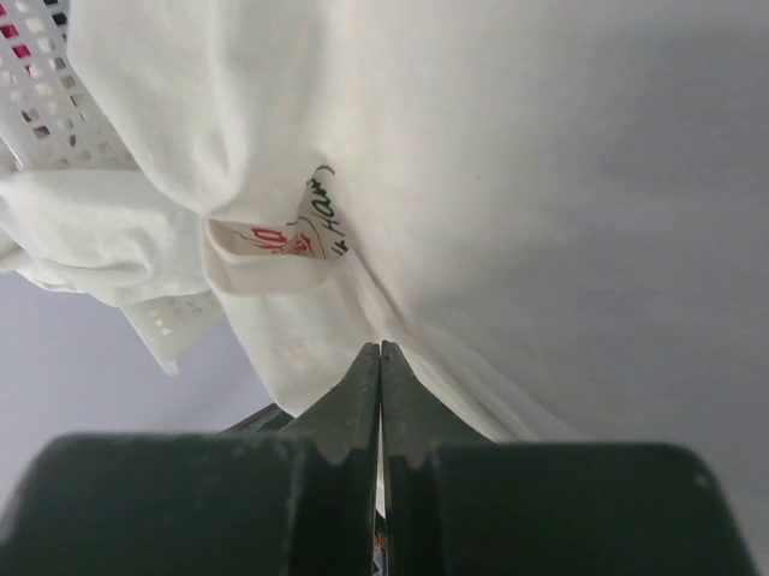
Where should a robot be, left or right of the cloth @ (x=97, y=233), to pull it away from the side edge of the picture it's nearest? Answer in JSON.
Answer:
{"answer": "right"}
Reading the photo right to left like a line of Arabic text, do you come to the basket @ (x=54, y=129) after or before the photo's centre? Answer in JSON.
Answer:
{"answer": "after"}
